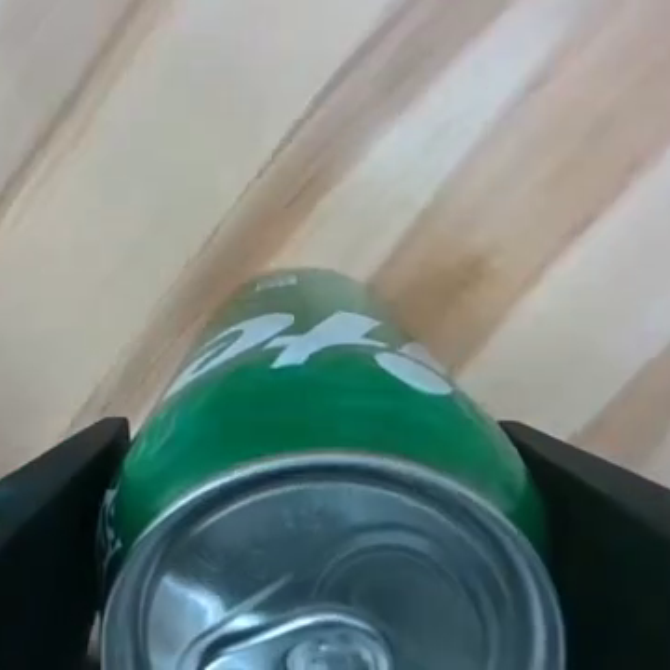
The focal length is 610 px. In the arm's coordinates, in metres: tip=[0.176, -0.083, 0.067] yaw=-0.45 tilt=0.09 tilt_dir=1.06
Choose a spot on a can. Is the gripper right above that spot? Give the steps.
Can: pixel (321, 520)
Where the gripper would land: (310, 445)
Gap right in the image: about -0.003 m
Gap up in the image: about 0.010 m (measured parallel to the ground, though from here the point appears below the landing spot)
Image right, in the arm's axes = (cos(yaw), sin(yaw)) = (cos(-0.45), sin(-0.45)) = (0.900, -0.435)
Image up, in the arm's axes = (-sin(yaw), cos(yaw)) = (0.435, 0.900)
Move = gap right * image right + gap up * image up = -0.003 * (0.900, -0.435) + 0.010 * (0.435, 0.900) = (0.002, 0.010) m
New position = tip + move = (0.176, -0.083) + (0.002, 0.010) = (0.178, -0.073) m
Length of the move = sqrt(0.002^2 + 0.010^2) = 0.010 m
Lined up (within 0.02 m)? 0.010 < 0.02, so yes
